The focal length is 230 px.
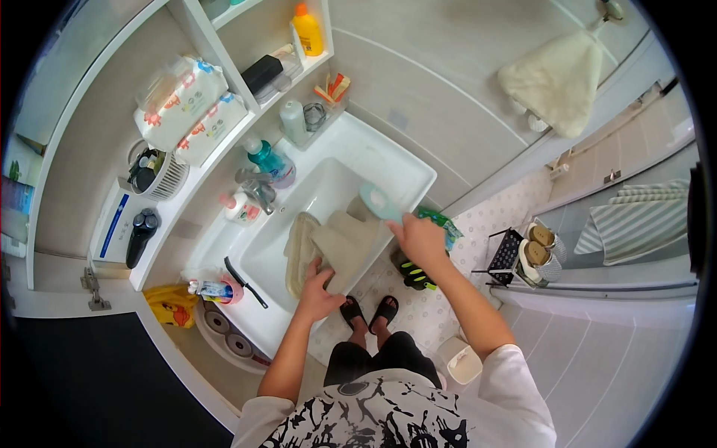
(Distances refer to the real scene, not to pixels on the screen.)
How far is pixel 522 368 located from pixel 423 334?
49.77 inches

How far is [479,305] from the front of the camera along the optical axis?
361 millimetres

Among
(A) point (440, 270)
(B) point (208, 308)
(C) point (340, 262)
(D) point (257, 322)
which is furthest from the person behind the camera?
(B) point (208, 308)

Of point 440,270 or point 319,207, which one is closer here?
point 440,270

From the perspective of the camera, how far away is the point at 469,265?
1.489 meters

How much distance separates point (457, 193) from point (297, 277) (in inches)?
24.50

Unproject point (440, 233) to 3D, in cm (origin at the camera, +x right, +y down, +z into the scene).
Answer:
(17.5, 2.9, 44.0)

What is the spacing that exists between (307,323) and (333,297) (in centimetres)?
7.9

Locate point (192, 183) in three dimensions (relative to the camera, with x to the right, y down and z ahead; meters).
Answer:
(-0.325, -0.073, 0.382)

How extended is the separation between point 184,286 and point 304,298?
53.3 cm

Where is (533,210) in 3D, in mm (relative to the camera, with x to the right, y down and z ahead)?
(1545, -69, 1531)

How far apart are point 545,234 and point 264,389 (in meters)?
1.199

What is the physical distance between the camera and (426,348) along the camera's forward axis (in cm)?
135.2

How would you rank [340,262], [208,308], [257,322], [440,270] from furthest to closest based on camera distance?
[208,308], [257,322], [340,262], [440,270]

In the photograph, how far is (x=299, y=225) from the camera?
2.519 feet

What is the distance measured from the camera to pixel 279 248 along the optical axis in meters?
0.808

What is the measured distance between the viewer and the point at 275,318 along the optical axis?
2.166ft

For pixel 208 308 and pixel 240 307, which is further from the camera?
pixel 208 308

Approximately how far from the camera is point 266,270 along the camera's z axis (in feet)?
2.579

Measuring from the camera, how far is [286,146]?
0.708 meters

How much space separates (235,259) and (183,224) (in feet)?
0.745

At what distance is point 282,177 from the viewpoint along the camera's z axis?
0.674m

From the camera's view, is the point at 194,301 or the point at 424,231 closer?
the point at 424,231
